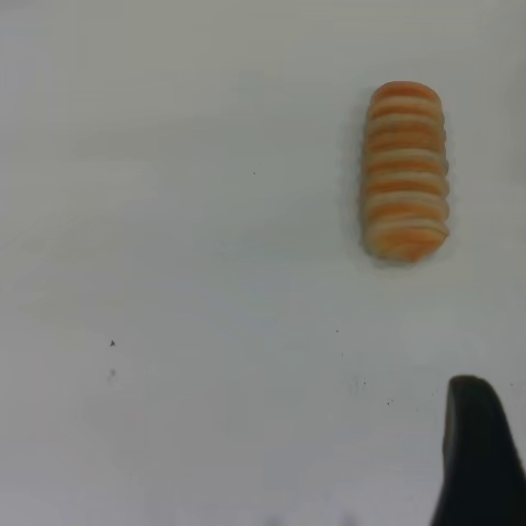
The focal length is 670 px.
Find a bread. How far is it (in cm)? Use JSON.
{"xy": [404, 167], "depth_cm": 49.3}
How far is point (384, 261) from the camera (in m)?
0.504
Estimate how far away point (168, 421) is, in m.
0.449
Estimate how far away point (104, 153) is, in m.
0.523
